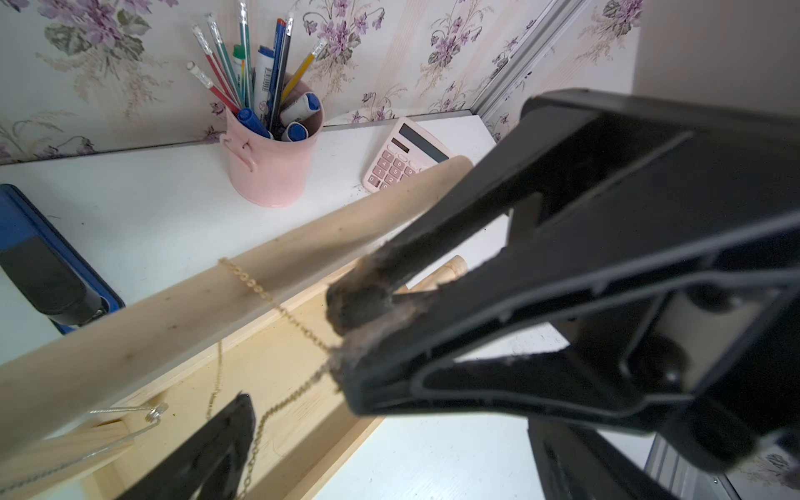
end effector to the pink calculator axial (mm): 431
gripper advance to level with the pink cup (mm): 230
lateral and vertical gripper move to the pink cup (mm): left by 127, then up by 29
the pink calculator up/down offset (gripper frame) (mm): up by 10
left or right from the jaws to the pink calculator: right
